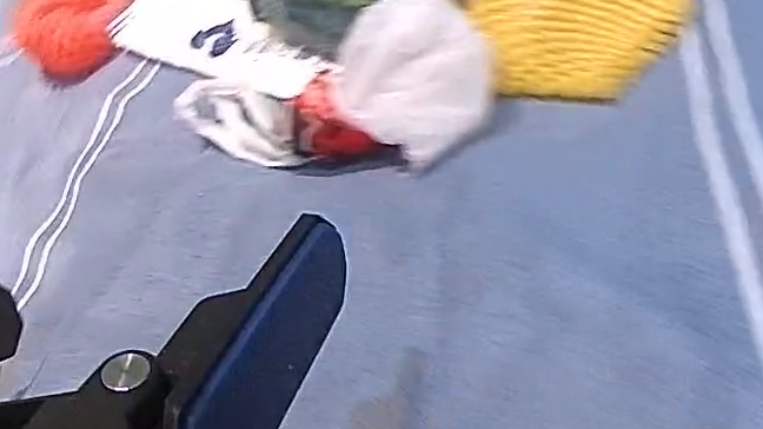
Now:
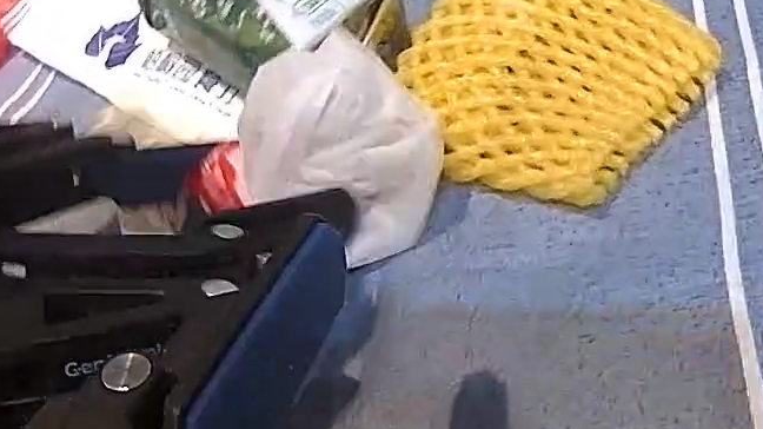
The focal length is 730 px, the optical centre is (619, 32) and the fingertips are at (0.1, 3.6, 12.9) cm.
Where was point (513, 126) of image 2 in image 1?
[546, 51]
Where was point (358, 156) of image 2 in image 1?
[439, 62]
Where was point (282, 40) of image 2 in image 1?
out of view
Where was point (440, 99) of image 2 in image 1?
[492, 38]
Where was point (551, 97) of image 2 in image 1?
[572, 32]
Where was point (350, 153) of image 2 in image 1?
[433, 61]
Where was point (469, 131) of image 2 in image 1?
[514, 57]
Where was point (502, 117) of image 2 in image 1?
[537, 46]
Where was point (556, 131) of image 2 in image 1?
[579, 51]
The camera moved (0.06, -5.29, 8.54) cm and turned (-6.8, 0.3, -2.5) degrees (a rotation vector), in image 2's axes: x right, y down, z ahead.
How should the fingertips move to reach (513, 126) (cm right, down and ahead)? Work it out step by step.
Same point in image 1: (546, 51)
Lens distortion: small
Without the rotation = (546, 51) rotated by (6.8, -0.3, 2.5) degrees = (543, -39)
Disparity in y = -39 − 126 = -165 px
Pixels from centre = -39 − 32 = -71 px
Depth = (focal length × move down − pixels from centre × move ahead) ÷ disparity = (730 × (-5.29) − (-71) × 8.54) ÷ (-165) = (-3861.7 − (-606.34)) ÷ (-165) = -3255.36 ÷ (-165) = 19.7 cm
Right of the camera = (x − centre x) × depth ÷ focal length = (513 − 619) × 19.7 ÷ 730 = -2.9 cm
Down from the camera = (y − centre y) × depth ÷ focal length = (126 − 32) × 19.7 ÷ 730 = 2.5 cm
From the fingertips = (right, down, depth) − fingertips = (-2.9, 2.5, 19.7) − (0.1, 3.6, 12.9) = (-3.0, -1.1, 6.8) cm
Between the fingers? no
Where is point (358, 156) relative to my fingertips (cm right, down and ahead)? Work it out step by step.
Same point in image 1: (439, 62)
Lens distortion: large, but it mostly cancels out here
Without the rotation = (439, 62) rotated by (6.8, -0.3, 2.5) degrees = (435, -33)
Disparity in y = -33 − 156 = -189 px
Pixels from centre = -33 − 32 = -65 px
Depth = (focal length × move down − pixels from centre × move ahead) ÷ disparity = (730 × (-5.29) − (-65) × 8.54) ÷ (-189) = (-3861.7 − (-555.1)) ÷ (-189) = -3306.6 ÷ (-189) = 17.5 cm
Right of the camera ≈ -6.6 cm
Down from the camera ≈ 3.1 cm
From the fingertips = (right, down, depth) − fingertips = (-6.6, 3.1, 17.5) − (0.1, 3.6, 12.9) = (-6.7, -0.5, 4.6) cm
Between the fingers? no
